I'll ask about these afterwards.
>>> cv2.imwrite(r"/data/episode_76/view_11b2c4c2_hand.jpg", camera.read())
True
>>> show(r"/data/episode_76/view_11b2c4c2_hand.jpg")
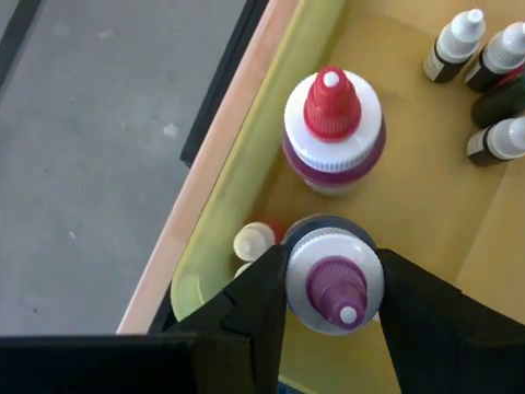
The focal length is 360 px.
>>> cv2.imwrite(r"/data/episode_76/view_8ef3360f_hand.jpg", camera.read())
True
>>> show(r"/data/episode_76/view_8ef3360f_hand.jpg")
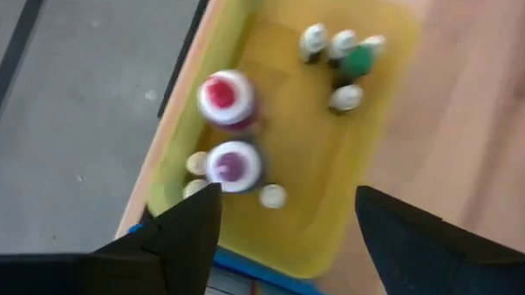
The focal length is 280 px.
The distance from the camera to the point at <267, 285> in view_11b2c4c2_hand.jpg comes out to 7.9 cm.
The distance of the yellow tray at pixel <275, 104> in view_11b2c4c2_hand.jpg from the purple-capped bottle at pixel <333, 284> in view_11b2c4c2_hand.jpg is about 9.3 cm.
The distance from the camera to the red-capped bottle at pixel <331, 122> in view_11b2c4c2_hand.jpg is 9.0 cm.
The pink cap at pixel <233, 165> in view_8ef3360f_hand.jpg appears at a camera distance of 14.7 cm.
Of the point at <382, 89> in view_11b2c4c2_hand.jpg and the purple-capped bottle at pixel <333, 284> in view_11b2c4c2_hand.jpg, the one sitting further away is the point at <382, 89> in view_11b2c4c2_hand.jpg.
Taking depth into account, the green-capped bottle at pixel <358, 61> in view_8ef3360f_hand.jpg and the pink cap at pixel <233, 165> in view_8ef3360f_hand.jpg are 10.8 cm apart.
